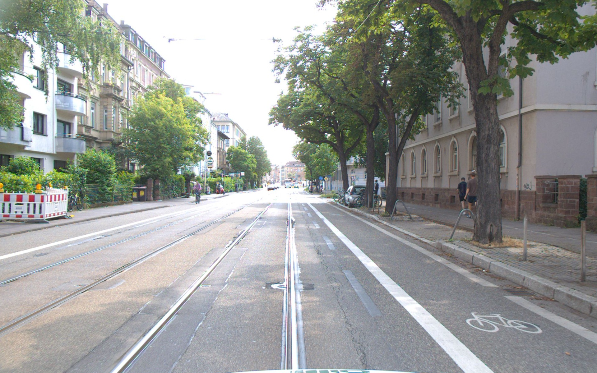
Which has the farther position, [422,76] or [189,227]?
[422,76]

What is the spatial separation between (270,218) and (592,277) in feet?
49.6

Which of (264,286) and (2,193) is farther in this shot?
(2,193)

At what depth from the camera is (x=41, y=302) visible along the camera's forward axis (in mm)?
6537

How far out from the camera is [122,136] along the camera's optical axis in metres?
44.5

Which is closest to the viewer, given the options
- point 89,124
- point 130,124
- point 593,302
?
point 593,302

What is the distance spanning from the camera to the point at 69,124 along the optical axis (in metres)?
39.1

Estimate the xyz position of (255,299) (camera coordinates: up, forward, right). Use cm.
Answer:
(-147, 670, -64)

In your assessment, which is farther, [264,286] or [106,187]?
[106,187]

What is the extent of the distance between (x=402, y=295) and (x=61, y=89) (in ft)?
128

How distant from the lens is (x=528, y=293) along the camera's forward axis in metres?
7.74

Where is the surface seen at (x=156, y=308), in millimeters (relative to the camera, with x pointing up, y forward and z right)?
(-1487, 6286, -1836)

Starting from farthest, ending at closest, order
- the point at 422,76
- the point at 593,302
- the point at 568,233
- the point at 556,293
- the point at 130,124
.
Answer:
the point at 130,124, the point at 422,76, the point at 568,233, the point at 556,293, the point at 593,302

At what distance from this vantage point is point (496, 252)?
35.1 ft

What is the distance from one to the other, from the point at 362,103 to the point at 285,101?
1348 cm

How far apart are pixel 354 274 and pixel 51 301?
465cm

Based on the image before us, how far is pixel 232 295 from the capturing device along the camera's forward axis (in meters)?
6.98

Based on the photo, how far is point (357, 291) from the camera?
733 centimetres

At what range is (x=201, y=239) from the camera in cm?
1377

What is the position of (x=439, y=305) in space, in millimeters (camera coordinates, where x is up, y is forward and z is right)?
(-1540, 6644, 1802)

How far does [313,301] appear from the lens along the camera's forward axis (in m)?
6.75

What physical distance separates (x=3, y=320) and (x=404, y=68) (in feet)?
61.9

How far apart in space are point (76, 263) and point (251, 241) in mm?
4664
